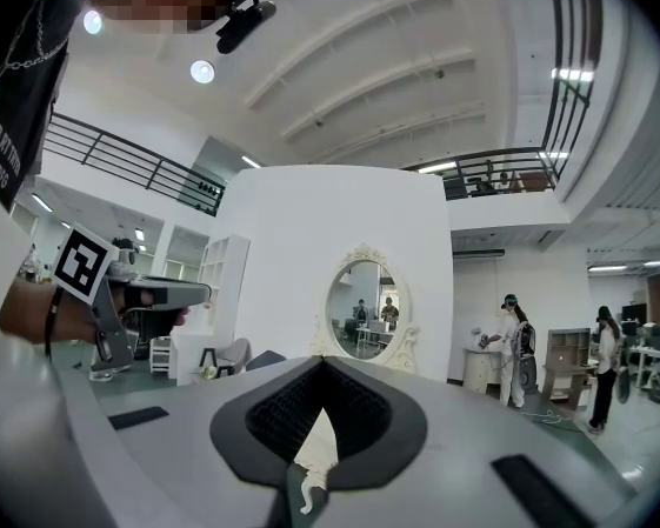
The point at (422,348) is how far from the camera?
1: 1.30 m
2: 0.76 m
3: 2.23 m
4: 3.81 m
2
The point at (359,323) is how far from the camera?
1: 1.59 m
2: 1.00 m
2
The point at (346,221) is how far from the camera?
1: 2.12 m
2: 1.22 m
2
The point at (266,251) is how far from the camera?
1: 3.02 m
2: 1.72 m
2
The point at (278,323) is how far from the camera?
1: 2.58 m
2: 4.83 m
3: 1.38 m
3
